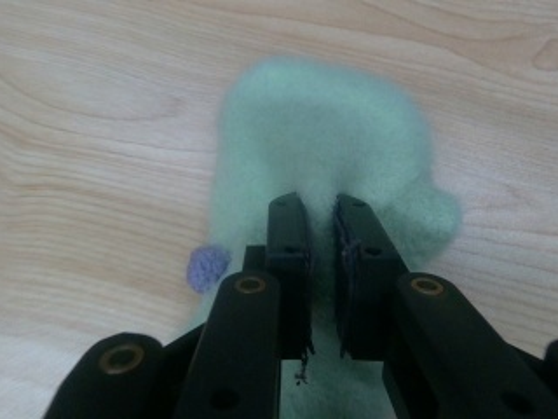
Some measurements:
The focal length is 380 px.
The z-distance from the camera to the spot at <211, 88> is 14.6 centimetres.
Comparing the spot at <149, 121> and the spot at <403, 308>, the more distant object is the spot at <149, 121>.
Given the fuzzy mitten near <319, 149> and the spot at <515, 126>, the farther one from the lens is the spot at <515, 126>.
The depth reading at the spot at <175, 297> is 12.7 centimetres.
